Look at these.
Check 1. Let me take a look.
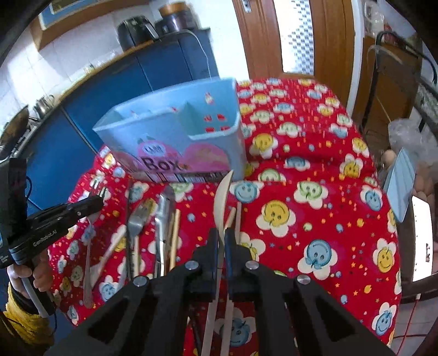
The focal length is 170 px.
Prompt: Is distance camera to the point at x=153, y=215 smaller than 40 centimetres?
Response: yes

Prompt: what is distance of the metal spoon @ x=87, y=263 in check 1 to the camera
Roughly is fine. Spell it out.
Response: eighteen centimetres

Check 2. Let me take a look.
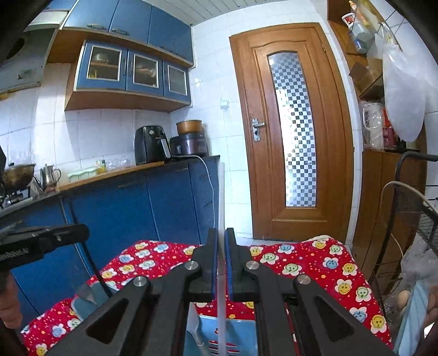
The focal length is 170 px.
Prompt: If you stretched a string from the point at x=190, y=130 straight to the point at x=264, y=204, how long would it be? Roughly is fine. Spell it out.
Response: eighty-six centimetres

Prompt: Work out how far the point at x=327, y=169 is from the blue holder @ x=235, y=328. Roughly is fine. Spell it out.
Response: one hundred twenty-seven centimetres

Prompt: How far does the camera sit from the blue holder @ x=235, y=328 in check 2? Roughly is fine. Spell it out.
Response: ten centimetres

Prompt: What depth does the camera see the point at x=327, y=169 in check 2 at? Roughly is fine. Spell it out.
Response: one hundred six centimetres

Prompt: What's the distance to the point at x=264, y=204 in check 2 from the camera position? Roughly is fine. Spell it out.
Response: one hundred thirty-six centimetres

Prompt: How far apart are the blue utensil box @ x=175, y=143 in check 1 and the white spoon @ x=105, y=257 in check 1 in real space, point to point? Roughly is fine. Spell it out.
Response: eighteen centimetres

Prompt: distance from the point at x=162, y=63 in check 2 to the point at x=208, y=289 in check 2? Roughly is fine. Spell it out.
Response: one hundred fifty-six centimetres

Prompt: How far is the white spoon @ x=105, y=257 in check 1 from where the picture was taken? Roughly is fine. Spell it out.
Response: eighteen centimetres

